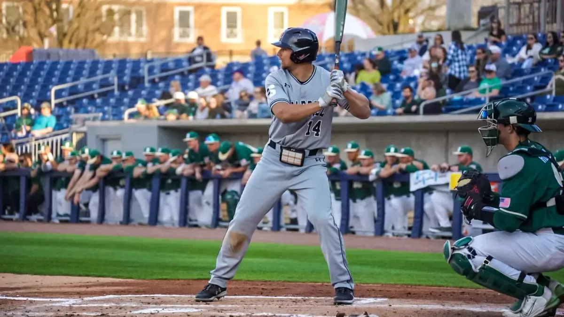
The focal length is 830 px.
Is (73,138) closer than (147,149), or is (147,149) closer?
(147,149)

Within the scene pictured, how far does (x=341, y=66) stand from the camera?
787 inches

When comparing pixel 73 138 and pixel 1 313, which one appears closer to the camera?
pixel 1 313

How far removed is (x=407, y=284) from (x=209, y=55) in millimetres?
16961

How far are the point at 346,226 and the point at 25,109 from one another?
1060 cm

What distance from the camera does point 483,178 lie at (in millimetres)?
5234

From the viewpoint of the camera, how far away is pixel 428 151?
17.8 m

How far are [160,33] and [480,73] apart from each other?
104ft

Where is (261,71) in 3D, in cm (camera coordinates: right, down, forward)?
(-53, -226, 2144)

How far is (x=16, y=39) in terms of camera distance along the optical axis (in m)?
37.9

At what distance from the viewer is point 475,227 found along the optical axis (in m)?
12.0

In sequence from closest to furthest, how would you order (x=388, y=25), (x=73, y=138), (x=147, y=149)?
(x=147, y=149) → (x=73, y=138) → (x=388, y=25)

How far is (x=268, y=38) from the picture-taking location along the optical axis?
4672 centimetres

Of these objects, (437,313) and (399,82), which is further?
(399,82)

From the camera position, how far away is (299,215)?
47.2 ft

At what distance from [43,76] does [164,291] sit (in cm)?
2015

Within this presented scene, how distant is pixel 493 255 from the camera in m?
5.13

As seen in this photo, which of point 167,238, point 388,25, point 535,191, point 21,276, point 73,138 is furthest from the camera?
point 388,25

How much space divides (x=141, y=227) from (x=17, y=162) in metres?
4.06

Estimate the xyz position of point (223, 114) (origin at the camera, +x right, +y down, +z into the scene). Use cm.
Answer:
(-129, -97, 1834)

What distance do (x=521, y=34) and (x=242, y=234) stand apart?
1458 centimetres

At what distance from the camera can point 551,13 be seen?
19578mm

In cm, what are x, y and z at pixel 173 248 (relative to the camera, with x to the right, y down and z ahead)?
(-147, 122, 1121)
